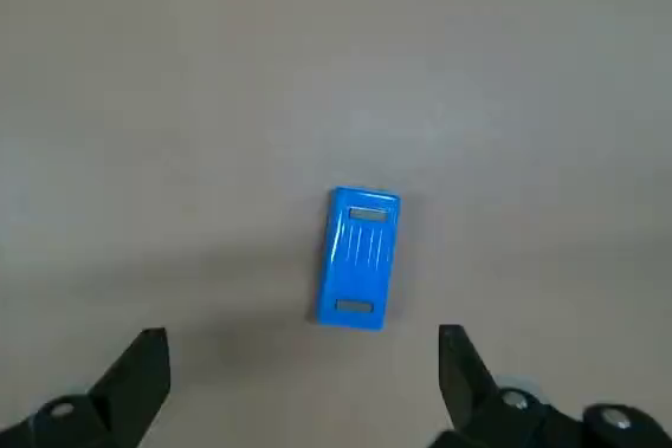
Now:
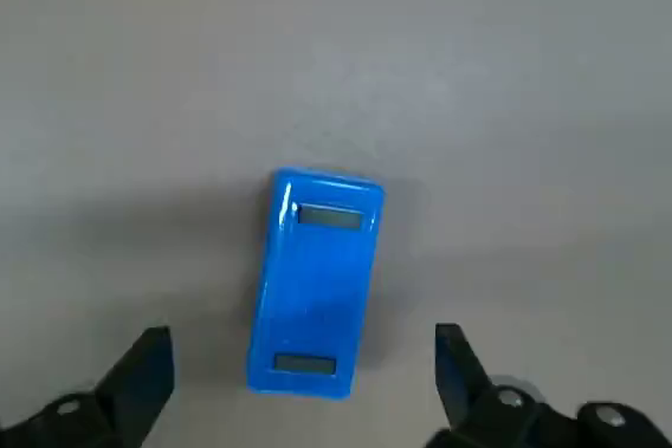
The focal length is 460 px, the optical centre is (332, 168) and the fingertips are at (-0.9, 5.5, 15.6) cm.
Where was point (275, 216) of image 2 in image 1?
[332, 217]
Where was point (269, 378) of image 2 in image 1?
[331, 315]
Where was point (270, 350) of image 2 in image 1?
[333, 297]
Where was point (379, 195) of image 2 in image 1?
[398, 202]
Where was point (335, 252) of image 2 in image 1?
[371, 236]
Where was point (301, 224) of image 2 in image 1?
[350, 219]
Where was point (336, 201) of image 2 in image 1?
[371, 205]
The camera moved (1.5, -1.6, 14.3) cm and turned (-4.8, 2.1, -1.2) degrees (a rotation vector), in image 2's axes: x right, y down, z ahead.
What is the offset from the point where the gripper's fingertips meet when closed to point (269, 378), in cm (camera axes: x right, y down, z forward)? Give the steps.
Same point in image 1: (331, 315)
Lens distortion: small
Corrected for the turn = (331, 315) rotated by (4.8, -2.1, 1.2) degrees = (312, 273)
Shift in y = 273 - 378 = -105 px
Pixels from centre = 273 - 168 = 105 px
Depth = (focal length · move down - pixels from centre · move ahead) / shift = (460 · (-1.6) - 105 · 14.3) / (-105) = (-736 - 1501.5) / (-105) = -2237.5 / (-105) = 21.3 cm
Right of the camera = (x - centre x) · depth / focal length = (269 - 332) · 21.3 / 460 = -2.9 cm
Down from the camera = (y - centre y) · depth / focal length = (378 - 168) · 21.3 / 460 = 9.7 cm
Offset = (right, down, depth) - fingertips = (-2.9, 9.7, 21.3) - (-0.9, 5.5, 15.6) = (-2.0, 4.2, 5.7) cm
Is that point where the fingertips would close? no
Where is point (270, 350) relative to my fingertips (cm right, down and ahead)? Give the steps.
Same point in image 1: (333, 297)
Lens distortion: small
Corrected for the turn = (333, 297) rotated by (4.8, -2.1, 1.2) degrees = (314, 256)
Shift in y = 256 - 350 = -94 px
Pixels from centre = 256 - 168 = 88 px
Depth = (focal length · move down - pixels from centre · move ahead) / shift = (460 · (-1.6) - 88 · 14.3) / (-94) = (-736 - 1258.4) / (-94) = -1994.4 / (-94) = 21.2 cm
Right of the camera = (x - centre x) · depth / focal length = (270 - 332) · 21.2 / 460 = -2.9 cm
Down from the camera = (y - centre y) · depth / focal length = (350 - 168) · 21.2 / 460 = 8.4 cm
Offset = (right, down, depth) - fingertips = (-2.9, 8.4, 21.2) - (-0.9, 5.5, 15.6) = (-2.0, 2.9, 5.6) cm
Is that point where the fingertips would close? no
